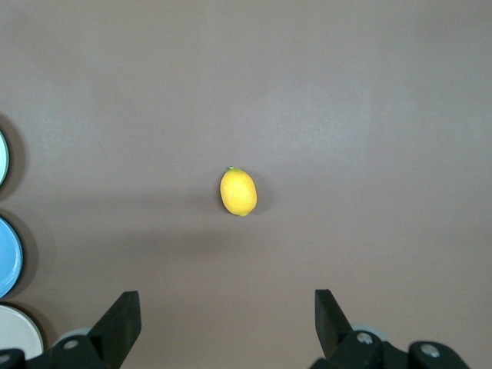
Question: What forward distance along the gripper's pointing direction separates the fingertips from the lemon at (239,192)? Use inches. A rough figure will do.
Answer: 14 in from the fingertips.

